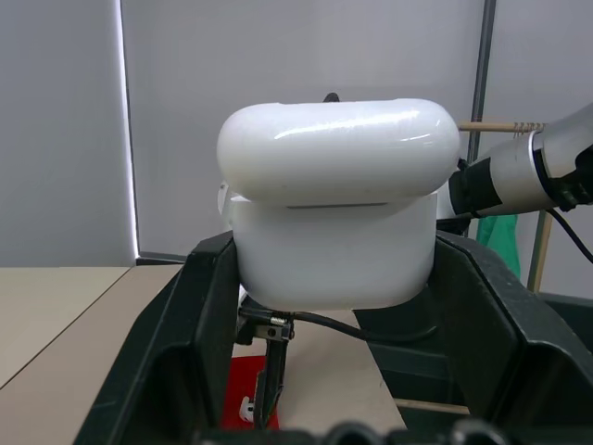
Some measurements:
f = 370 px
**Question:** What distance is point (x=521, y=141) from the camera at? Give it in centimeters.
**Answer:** 30.5 centimeters from the camera.

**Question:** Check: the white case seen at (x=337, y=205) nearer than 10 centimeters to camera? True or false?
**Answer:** true

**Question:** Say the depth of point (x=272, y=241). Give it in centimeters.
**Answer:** The camera is 8.7 centimeters from point (x=272, y=241).

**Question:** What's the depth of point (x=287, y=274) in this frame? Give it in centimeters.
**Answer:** It's about 8.9 centimeters away.

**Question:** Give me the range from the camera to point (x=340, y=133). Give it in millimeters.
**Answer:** Roughly 71 millimeters.

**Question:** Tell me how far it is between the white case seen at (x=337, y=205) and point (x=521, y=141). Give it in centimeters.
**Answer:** Around 29.5 centimeters, point to point.

